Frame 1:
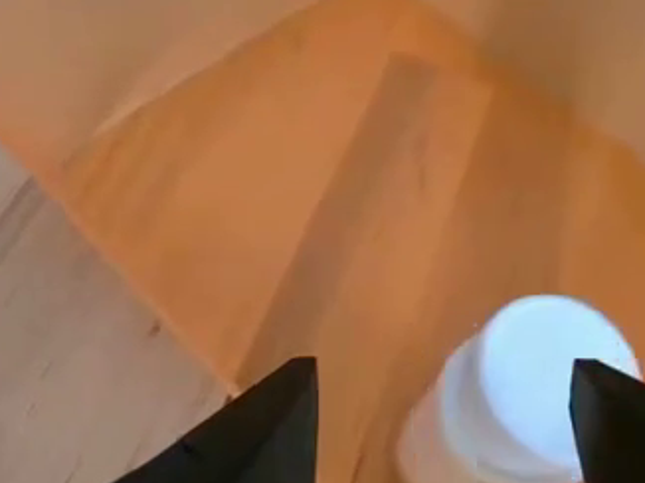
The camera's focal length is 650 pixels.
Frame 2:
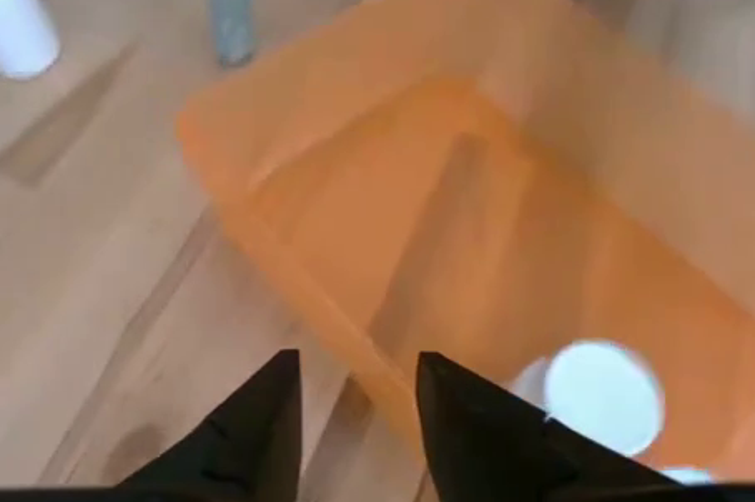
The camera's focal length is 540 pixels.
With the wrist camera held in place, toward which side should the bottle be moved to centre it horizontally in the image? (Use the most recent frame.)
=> right
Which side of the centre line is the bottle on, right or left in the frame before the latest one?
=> right
